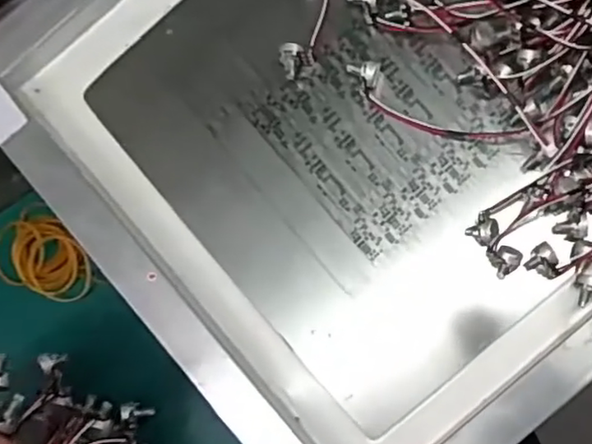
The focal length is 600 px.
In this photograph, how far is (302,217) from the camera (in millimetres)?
405

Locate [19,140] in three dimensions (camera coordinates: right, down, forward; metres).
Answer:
(-0.168, -0.047, 0.437)

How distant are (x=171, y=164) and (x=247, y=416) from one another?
0.584ft

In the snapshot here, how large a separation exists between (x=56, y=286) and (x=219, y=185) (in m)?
0.126

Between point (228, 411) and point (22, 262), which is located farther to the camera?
point (22, 262)

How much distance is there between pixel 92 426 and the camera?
359mm

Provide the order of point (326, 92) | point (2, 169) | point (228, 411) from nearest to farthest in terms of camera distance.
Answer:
point (228, 411) < point (326, 92) < point (2, 169)

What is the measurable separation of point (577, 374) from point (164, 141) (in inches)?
12.23

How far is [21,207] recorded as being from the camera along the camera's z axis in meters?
0.452

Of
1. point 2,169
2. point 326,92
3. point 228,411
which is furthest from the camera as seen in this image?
point 2,169

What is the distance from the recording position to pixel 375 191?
39.4 centimetres

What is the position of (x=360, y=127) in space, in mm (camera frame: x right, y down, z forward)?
(45, -60, 404)

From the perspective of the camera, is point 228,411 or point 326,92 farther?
point 326,92

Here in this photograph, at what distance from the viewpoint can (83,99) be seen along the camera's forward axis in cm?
45.5

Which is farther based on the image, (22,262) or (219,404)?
(22,262)

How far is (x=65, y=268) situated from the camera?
437 mm

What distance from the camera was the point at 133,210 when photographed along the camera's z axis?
0.430 meters

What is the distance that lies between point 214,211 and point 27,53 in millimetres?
156

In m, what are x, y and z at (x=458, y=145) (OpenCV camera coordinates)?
(0.107, -0.050, 0.386)

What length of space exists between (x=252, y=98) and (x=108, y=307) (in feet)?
0.546

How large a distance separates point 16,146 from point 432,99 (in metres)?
0.267

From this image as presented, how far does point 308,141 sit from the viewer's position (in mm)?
412

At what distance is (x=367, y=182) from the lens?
0.396 meters
